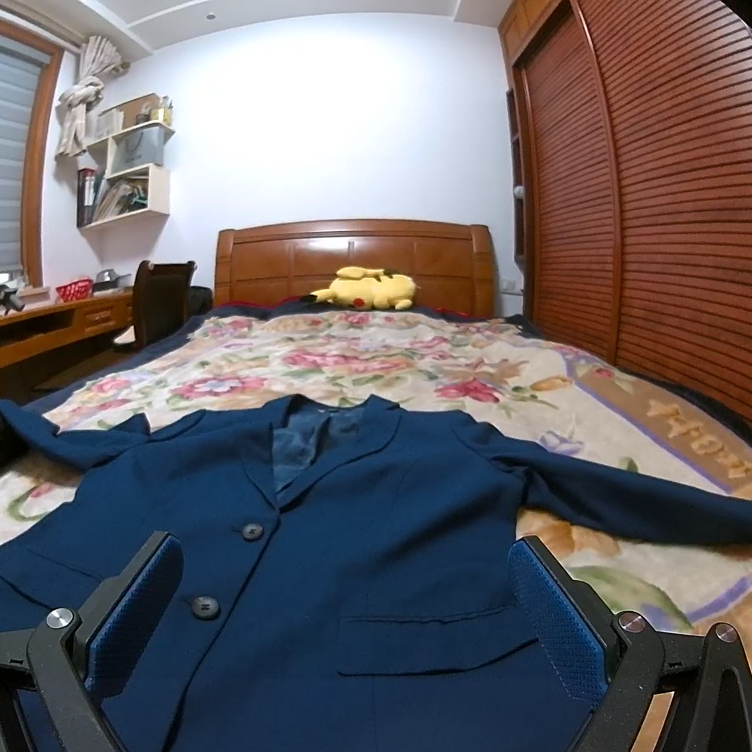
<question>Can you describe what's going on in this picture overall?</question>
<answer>This is a bedroom seen from the foot of a bed, with a piece of clothing laid flat on a floral blanket and two gripper fingers in the foreground. A plush toy rests by the wooden headboard. A desk with a chair and wall shelves are on the left, and a large slatted wooden wardrobe is on the right.</answer>
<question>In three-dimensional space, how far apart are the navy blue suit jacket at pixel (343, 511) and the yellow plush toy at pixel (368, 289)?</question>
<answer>150.0 cm</answer>
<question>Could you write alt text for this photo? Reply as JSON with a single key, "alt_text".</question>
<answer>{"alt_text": "A dark blue jacket spread out on a bed with a flowered blanket, with a yellow plush toy near the wooden headboard and gripper fingers in the foreground."}</answer>
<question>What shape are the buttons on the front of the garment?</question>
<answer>They are round.</answer>
